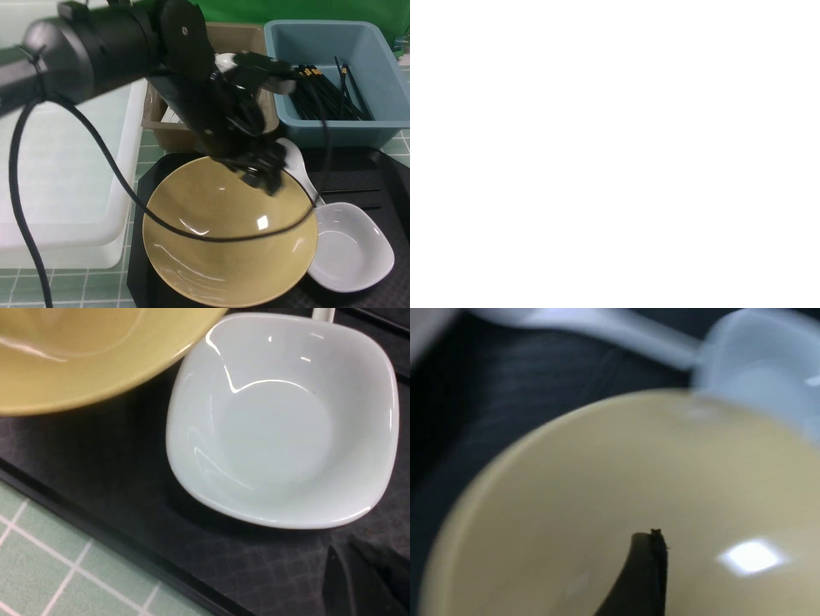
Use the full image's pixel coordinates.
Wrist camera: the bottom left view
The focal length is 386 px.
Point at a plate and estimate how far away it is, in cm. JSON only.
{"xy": [283, 420], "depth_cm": 24.1}
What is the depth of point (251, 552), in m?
0.224
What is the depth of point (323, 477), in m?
0.225
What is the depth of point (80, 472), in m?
0.242
